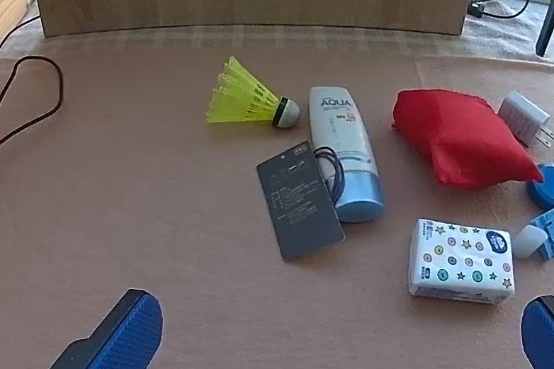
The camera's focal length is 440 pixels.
In the real world, how wide is the dark card at 302,212? Give it in inches. Just the number. Answer: 2
